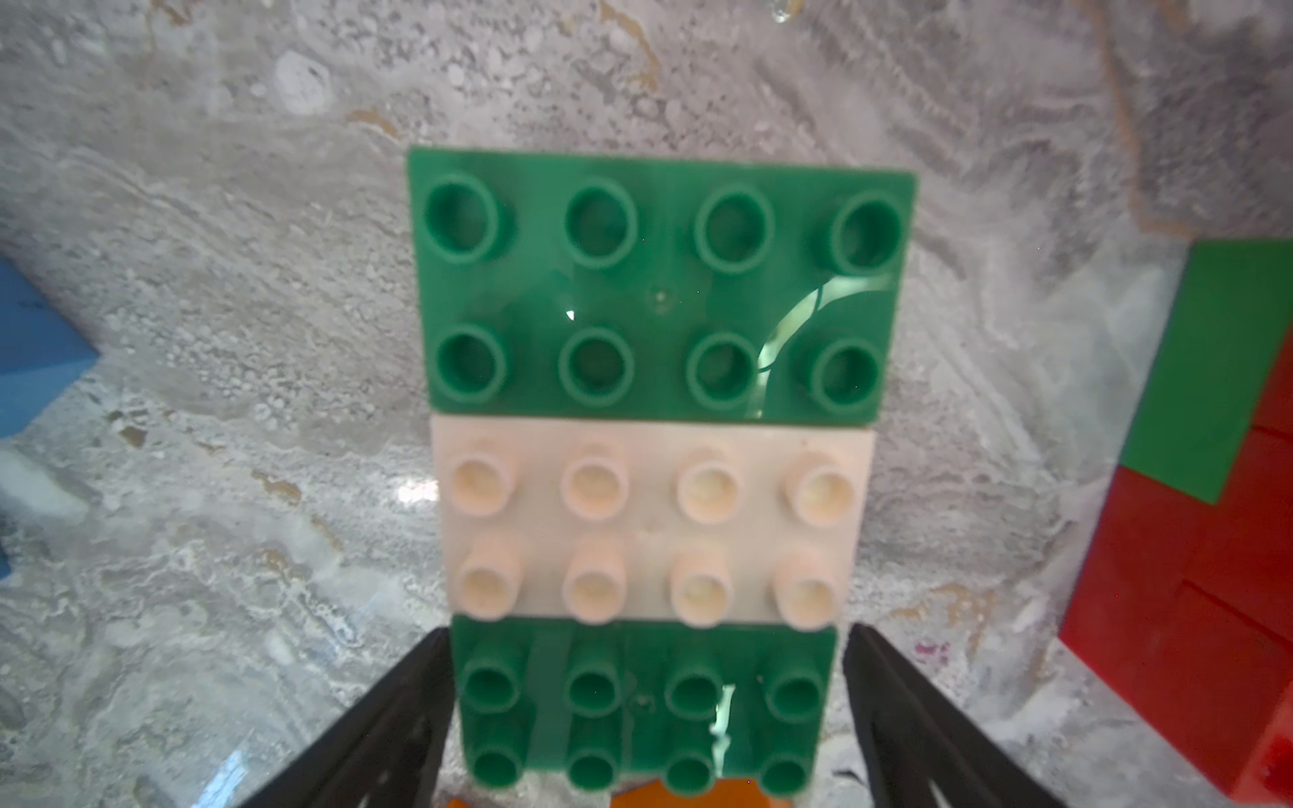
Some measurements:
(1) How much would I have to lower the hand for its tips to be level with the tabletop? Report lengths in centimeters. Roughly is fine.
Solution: 2 cm
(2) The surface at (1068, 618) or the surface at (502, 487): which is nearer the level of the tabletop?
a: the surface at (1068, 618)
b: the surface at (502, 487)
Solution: a: the surface at (1068, 618)
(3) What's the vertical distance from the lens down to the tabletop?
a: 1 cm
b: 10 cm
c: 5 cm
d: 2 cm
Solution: b: 10 cm
